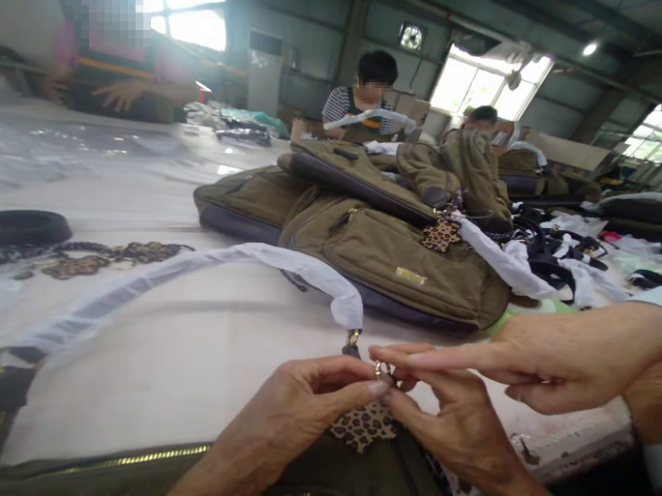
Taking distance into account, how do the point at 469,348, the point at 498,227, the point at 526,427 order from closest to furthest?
the point at 469,348 < the point at 526,427 < the point at 498,227

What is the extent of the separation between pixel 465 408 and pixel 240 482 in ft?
0.465

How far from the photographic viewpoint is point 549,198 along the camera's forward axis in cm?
130.3

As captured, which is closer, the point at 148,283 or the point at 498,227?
the point at 148,283

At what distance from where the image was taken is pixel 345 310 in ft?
1.028

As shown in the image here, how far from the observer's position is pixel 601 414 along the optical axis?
28.6 cm

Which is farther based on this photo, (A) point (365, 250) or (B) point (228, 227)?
(B) point (228, 227)

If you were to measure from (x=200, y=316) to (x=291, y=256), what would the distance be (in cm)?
15.5

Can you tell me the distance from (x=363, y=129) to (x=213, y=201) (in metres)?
1.290

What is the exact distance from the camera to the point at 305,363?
0.209m

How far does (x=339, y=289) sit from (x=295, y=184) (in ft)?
1.031

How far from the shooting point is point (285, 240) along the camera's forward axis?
0.391 m

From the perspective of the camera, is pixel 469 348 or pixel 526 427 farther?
pixel 526 427

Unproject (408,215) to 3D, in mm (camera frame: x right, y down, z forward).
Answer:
(111, -61, 428)

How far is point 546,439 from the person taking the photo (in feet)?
0.844

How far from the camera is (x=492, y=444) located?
166 millimetres

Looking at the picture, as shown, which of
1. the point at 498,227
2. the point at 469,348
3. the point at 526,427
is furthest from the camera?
the point at 498,227

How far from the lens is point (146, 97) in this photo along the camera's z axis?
139.2 cm

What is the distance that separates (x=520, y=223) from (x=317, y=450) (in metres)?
0.804

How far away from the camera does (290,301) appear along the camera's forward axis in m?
0.417

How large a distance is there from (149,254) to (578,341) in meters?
0.519

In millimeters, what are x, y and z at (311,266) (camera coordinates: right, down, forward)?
(-20, 28, 332)

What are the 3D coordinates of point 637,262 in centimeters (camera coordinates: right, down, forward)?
(86.4, 4.8, 74.9)
